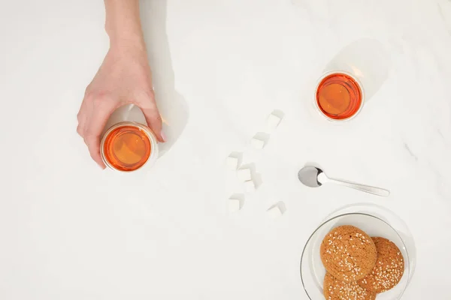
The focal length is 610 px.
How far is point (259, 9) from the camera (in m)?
0.871
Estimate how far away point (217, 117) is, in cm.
86.8
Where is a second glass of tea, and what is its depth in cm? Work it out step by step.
Position in the image: (339, 96)
Edges: (325, 73), (352, 117)
Size in the image = √((352 - 325)² + (117 - 73)²) = 52 px
Physical size ≈ 7.2 cm
Distance = focal length · physical size / size in the image = 610 · 7.2 / 52 = 84.5 cm
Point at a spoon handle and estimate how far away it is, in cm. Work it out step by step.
Position in the image: (362, 187)
Edges: (328, 180), (389, 193)
Size in the image = √((389 - 328)² + (193 - 180)²) = 62 px
Physical size ≈ 9.0 cm
Distance = focal length · physical size / size in the image = 610 · 9.0 / 62 = 88.5 cm
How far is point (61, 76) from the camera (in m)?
0.877
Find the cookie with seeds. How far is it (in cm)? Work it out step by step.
Position in the image: (348, 253)
Edges: (326, 235), (369, 272)
Size in the image = √((369 - 326)² + (272 - 235)²) = 57 px
Physical size ≈ 7.7 cm
Distance = focal length · physical size / size in the image = 610 · 7.7 / 57 = 82.4 cm
